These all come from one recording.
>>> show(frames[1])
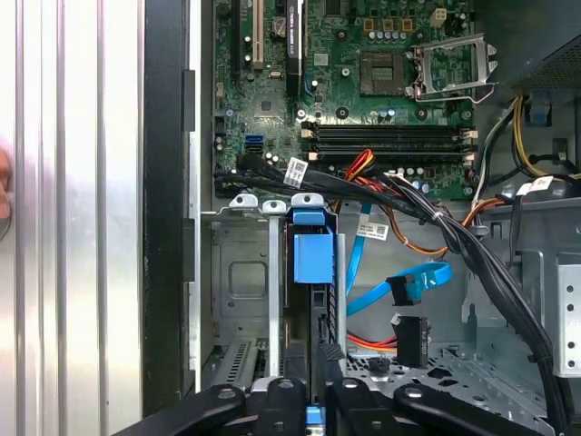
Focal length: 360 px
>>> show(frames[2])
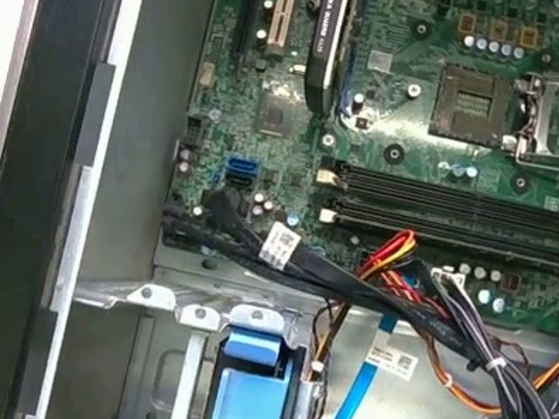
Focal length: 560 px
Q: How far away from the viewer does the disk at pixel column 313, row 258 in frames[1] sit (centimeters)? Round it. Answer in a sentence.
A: In camera coordinates, the disk at pixel column 313, row 258 in frames[1] has a depth of 19cm.
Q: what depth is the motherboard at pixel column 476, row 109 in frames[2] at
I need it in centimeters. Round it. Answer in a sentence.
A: From the look of it, the motherboard at pixel column 476, row 109 in frames[2] is 32cm from the camera.
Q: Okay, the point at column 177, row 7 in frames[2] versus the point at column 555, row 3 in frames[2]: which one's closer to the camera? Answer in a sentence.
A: Between the point at column 555, row 3 in frames[2] and the point at column 177, row 7 in frames[2], the nearer to the camera turns out to be the point at column 177, row 7 in frames[2].
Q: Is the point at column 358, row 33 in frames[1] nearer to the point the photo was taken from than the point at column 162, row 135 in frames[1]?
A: no
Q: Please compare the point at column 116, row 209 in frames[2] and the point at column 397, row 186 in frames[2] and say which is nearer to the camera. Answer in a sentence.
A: In the comparison between the point at column 116, row 209 in frames[2] and the point at column 397, row 186 in frames[2], the closer to the camera is the point at column 116, row 209 in frames[2].
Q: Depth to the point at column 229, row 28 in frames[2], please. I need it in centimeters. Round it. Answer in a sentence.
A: Along the camera's viewing axis, the point at column 229, row 28 in frames[2] is 33cm out.
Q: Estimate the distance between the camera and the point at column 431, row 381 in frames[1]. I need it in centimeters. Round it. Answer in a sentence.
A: The point at column 431, row 381 in frames[1] is at a depth of 29cm.
